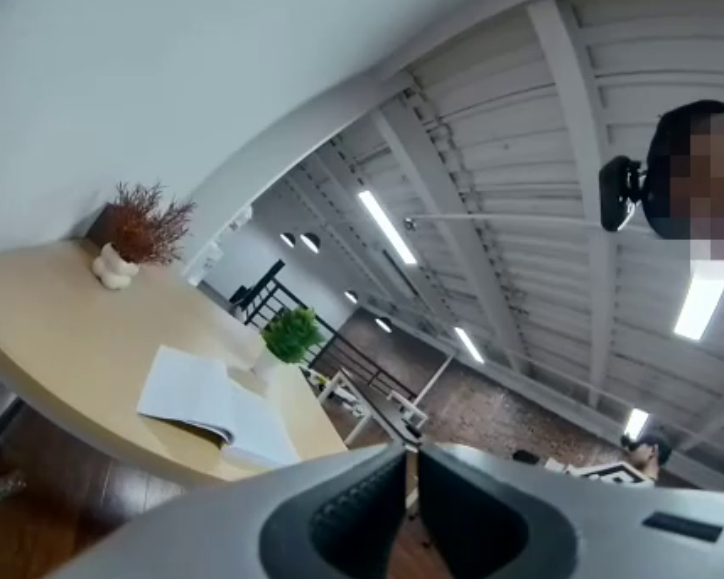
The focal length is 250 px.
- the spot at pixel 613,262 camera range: 1.50 m
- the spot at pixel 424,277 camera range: 4.69 m
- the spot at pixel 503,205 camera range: 2.26 m
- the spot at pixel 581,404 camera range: 2.97 m
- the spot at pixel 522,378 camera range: 3.83 m
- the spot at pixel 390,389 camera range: 4.74 m
